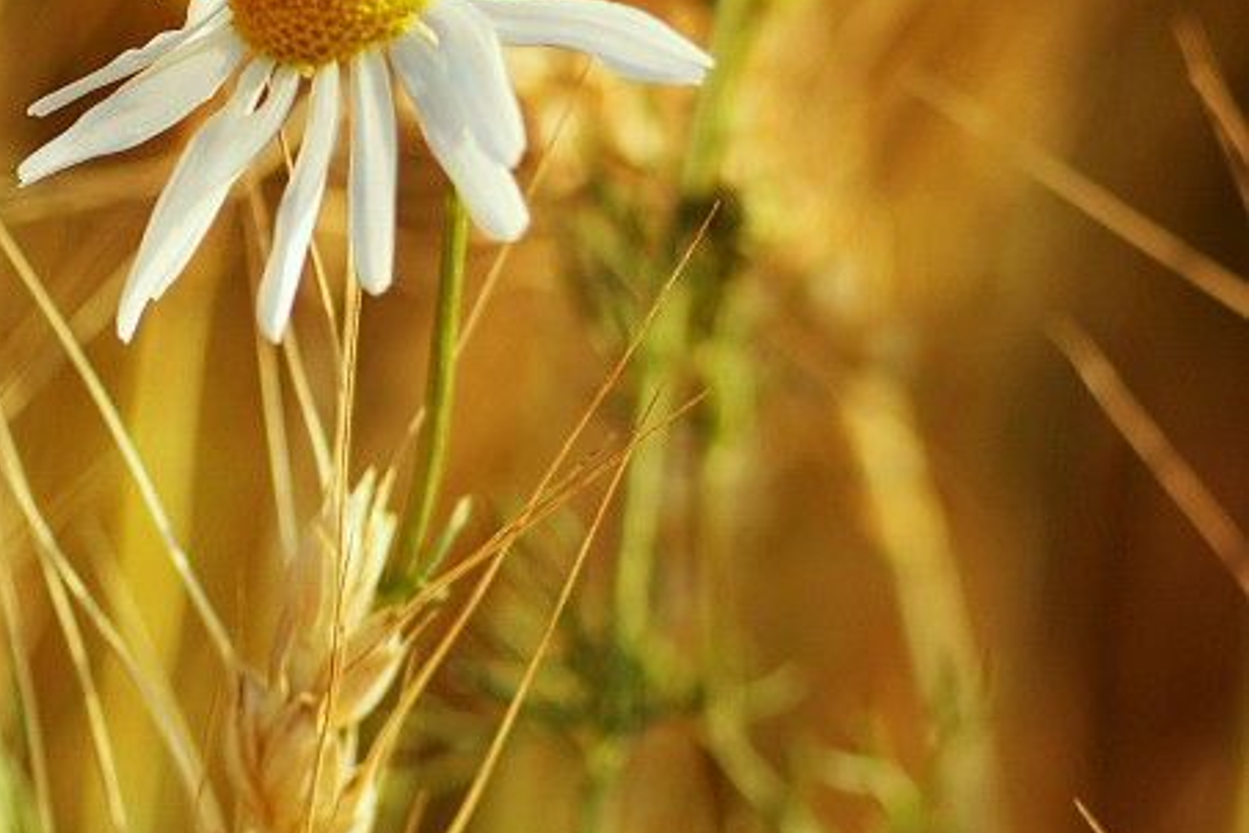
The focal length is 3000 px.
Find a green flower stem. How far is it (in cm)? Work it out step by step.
Pixel: (434, 406)
Opposite edges: (403, 594), (459, 197)
Span in pixels = sqrt((459 - 403)^2 + (594 - 197)^2) = 401 px
Real span ≈ 1.8 cm
Distance from the camera = focal length * real span / span in pixels = 3000 * 1.8 / 401 = 13.5 cm
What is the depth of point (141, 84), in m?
0.13
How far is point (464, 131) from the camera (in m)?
0.12
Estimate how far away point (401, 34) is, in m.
0.13
